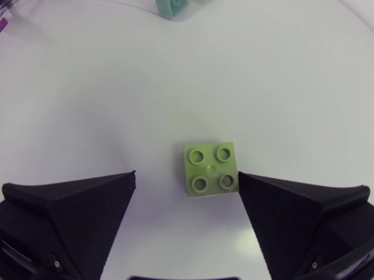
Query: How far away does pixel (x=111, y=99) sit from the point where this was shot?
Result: About 140 millimetres
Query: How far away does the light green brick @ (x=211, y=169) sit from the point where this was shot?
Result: About 107 millimetres
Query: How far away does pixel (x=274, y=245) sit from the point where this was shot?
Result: About 63 millimetres
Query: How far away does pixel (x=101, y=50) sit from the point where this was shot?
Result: About 155 millimetres
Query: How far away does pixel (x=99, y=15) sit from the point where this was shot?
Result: About 172 millimetres
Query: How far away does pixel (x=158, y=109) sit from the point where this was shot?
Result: About 136 millimetres
